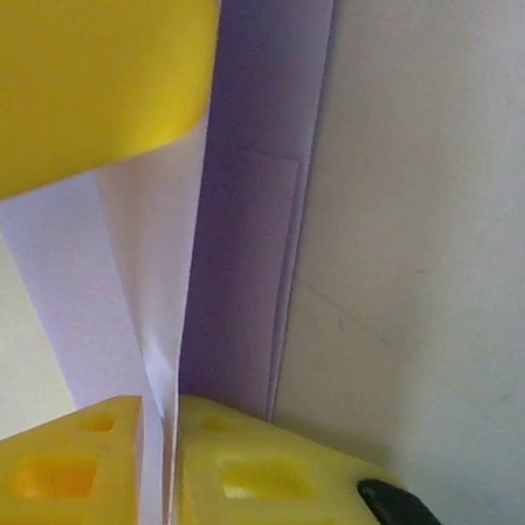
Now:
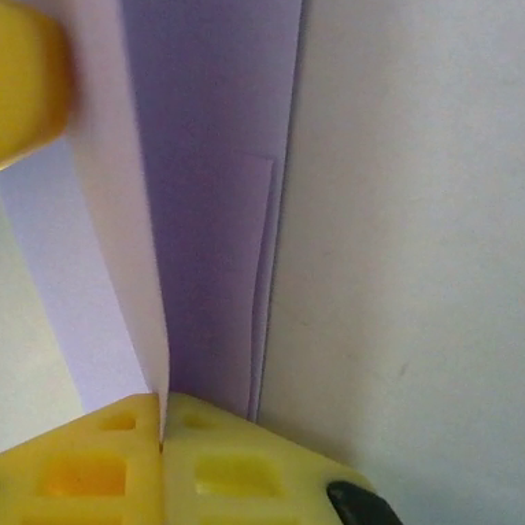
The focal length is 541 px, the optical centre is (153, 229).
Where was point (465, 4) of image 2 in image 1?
out of view
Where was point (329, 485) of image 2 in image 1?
on the gripper
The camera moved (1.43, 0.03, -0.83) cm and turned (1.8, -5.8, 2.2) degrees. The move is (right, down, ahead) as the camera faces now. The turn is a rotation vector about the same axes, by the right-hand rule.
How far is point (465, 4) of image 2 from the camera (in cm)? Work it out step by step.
Same point in image 1: out of view, so can't triangulate
Estimated depth ≈ 5.6 cm
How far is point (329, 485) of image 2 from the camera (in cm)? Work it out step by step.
Same point in image 1: it moves with the camera, so can't triangulate
Estimated depth ≈ 6.3 cm
